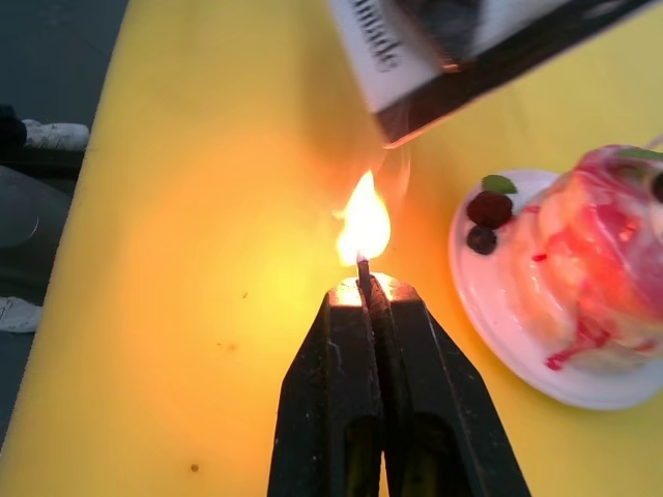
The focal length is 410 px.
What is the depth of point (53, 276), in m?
0.160
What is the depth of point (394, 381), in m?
0.066
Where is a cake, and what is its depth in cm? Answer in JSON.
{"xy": [581, 251], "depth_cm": 14.8}
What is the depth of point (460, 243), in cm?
19.1
